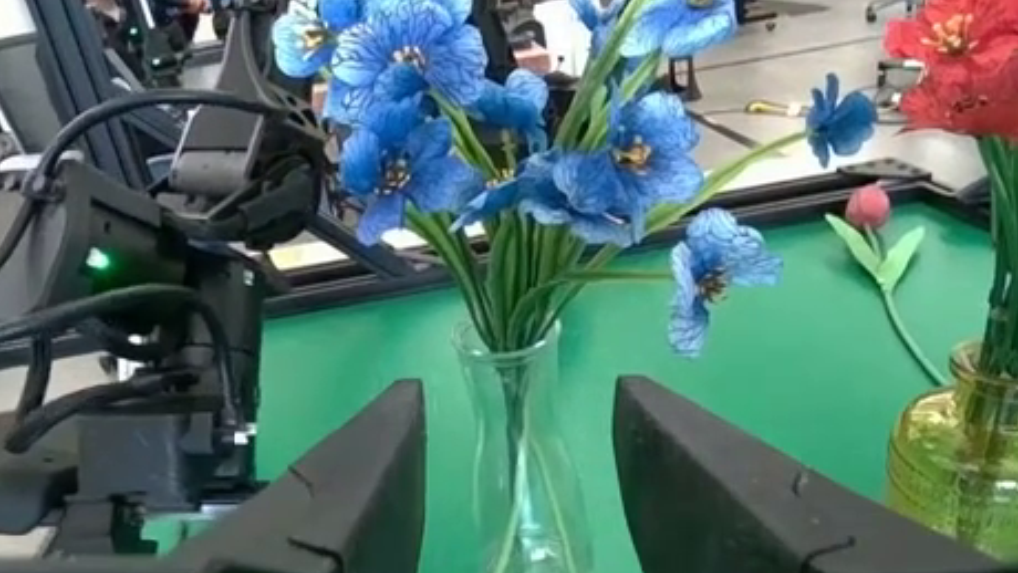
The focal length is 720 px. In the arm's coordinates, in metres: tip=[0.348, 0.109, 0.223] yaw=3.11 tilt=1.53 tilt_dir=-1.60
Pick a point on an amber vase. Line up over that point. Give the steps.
Amber vase: at (996, 467)
Where the gripper would land: below the picture
Gap right in the picture ≈ 0.167 m
Gap up in the picture ≈ 0.115 m
Picture right, in the arm's axes = (cos(yaw), sin(yaw)) = (cos(3.11), sin(3.11)) = (-1.000, 0.032)
Picture up, in the arm's axes = (-sin(yaw), cos(yaw)) = (-0.032, -1.000)
Move = gap right × picture right + gap up × picture up = 0.167 × (-1.000, 0.032) + 0.115 × (-0.032, -1.000) = (-0.171, -0.110) m
New position = tip + move = (0.348, 0.109) + (-0.171, -0.110) = (0.177, -0.001) m
Distance to move = √((-0.171)² + (-0.110)²) = 0.203 m
Lined up before moving (within 0.02 m)? 0.203 ≥ 0.02, so no
